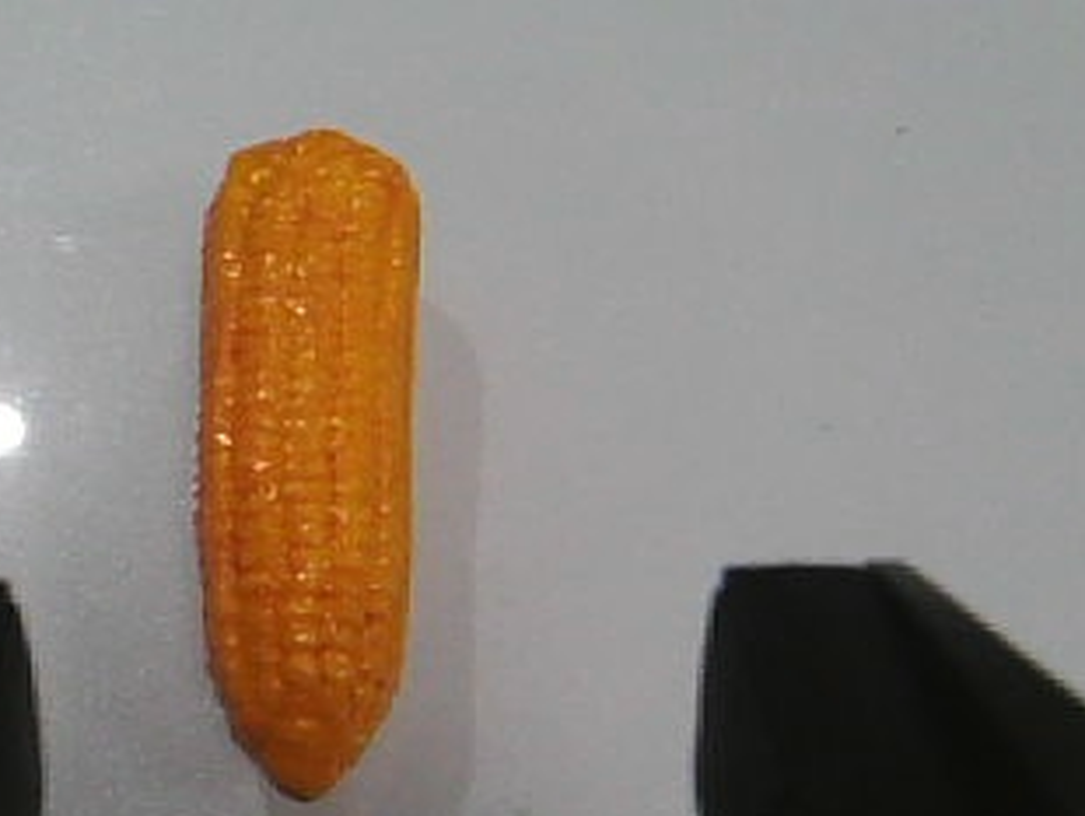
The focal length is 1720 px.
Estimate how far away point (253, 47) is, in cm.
42.9
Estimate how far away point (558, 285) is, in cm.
38.3
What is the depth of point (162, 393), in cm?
37.2
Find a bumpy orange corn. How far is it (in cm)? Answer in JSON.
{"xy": [316, 215], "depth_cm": 34.5}
